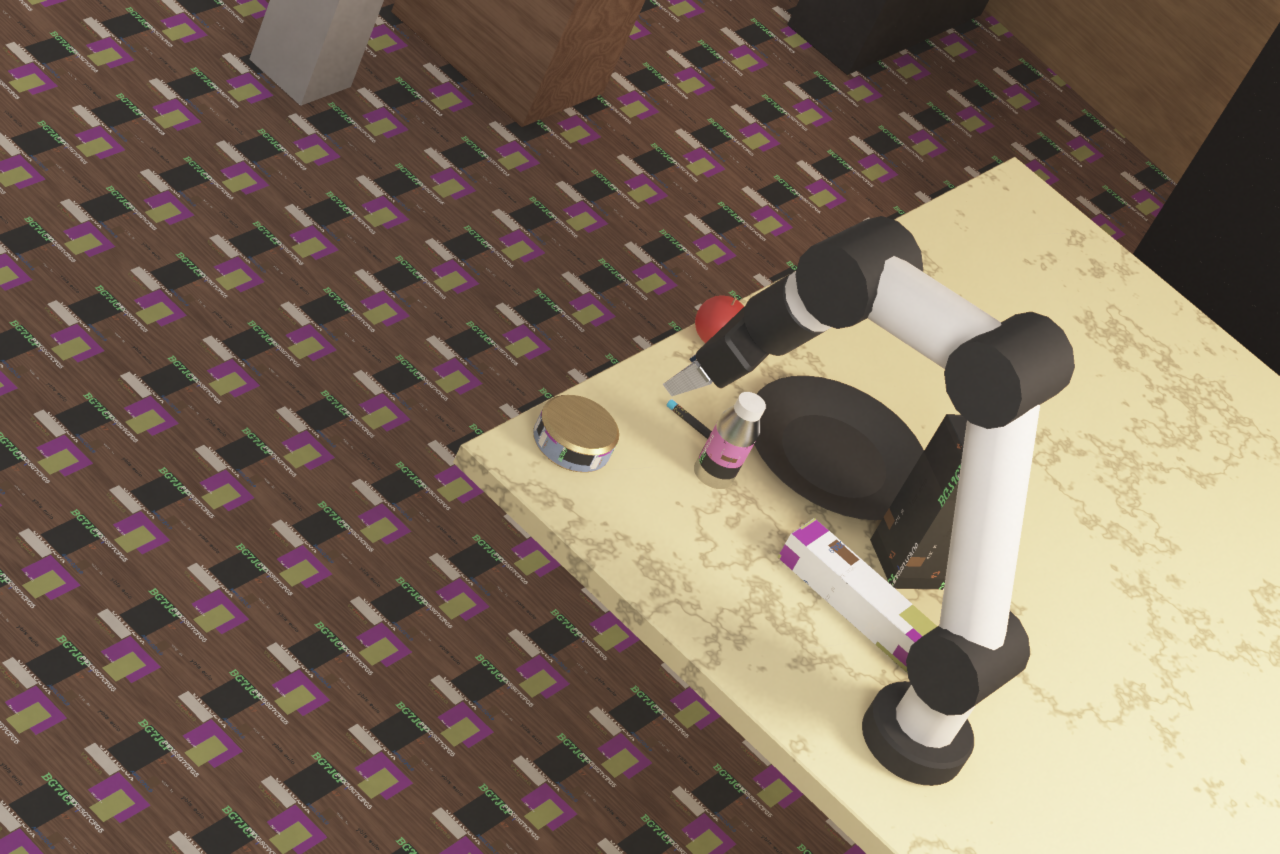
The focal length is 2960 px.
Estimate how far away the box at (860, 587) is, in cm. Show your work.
True span ≈ 5.5 cm
Opposite edges: (839, 612), (875, 572)
Span in the image = √((875 - 839)² + (612 - 572)²) = 54 px
Depth = focal length · true span / span in the image = 2960 · 5.5 / 54 = 301.5 cm
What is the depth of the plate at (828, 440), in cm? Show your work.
True span ≈ 17.2 cm
Opposite edges: (765, 402), (901, 485)
Span in the image = √((901 - 765)² + (485 - 402)²) = 159 px
Depth = focal length · true span / span in the image = 2960 · 17.2 / 159 = 320.2 cm
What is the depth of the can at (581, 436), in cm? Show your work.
True span ≈ 8.4 cm
Opposite edges: (539, 415), (612, 451)
Span in the image = √((612 - 539)² + (451 - 415)²) = 81 px
Depth = focal length · true span / span in the image = 2960 · 8.4 / 81 = 307.0 cm
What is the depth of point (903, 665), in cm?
300.2
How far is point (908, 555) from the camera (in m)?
3.058
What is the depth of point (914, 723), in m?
2.878
